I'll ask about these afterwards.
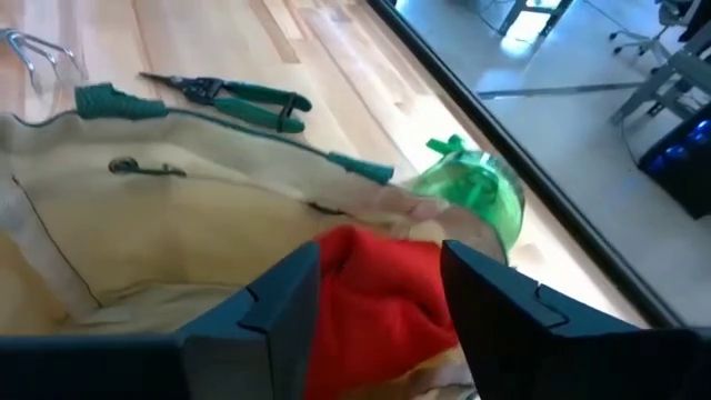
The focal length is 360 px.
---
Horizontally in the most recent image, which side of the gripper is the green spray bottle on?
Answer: right
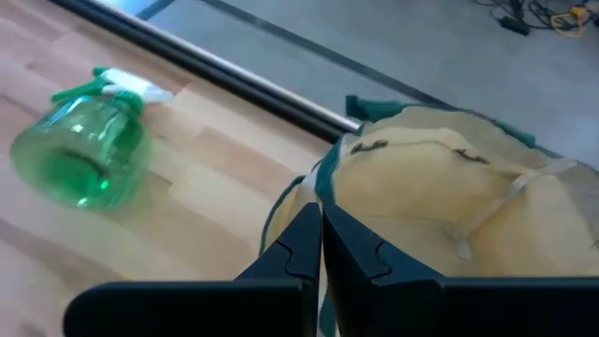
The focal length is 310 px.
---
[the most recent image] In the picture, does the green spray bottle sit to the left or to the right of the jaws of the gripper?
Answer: left
